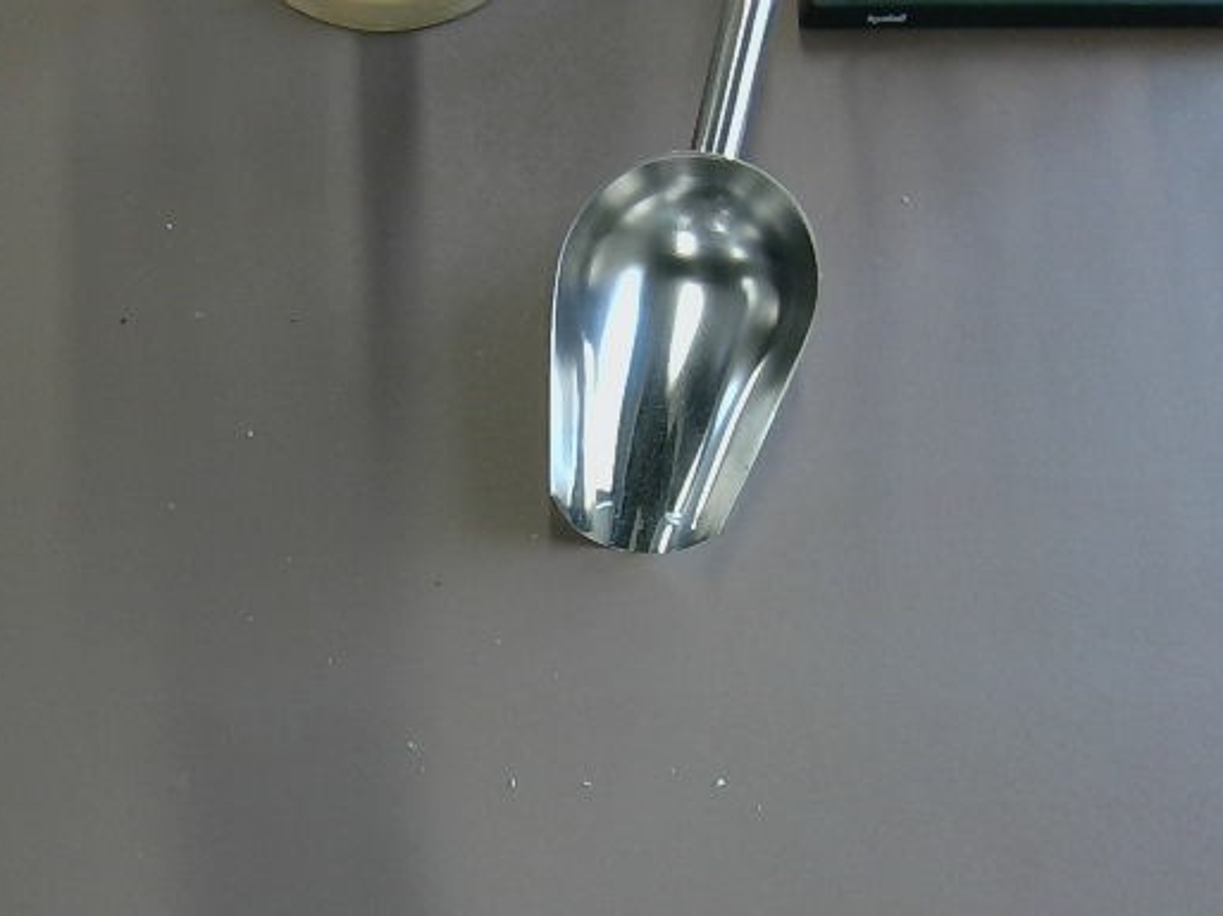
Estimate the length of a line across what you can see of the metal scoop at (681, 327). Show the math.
Real size ≈ 17.4 cm
Edges: (660, 551), (706, 83)
Size in pixels = √((706 − 660)² + (551 − 83)²) = 470 px
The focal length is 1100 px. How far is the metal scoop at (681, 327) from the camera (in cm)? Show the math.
Distance = focal length × real size / size in pixels = 1100 × 17.4 / 470 = 40.7 cm
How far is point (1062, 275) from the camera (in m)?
0.440
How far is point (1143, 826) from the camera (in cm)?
42.3
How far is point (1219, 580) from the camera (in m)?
0.429
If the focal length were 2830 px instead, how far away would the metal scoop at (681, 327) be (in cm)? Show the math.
Distance = focal length × real size / size in pixels = 2830 × 17.4 / 470 = 104.8 cm
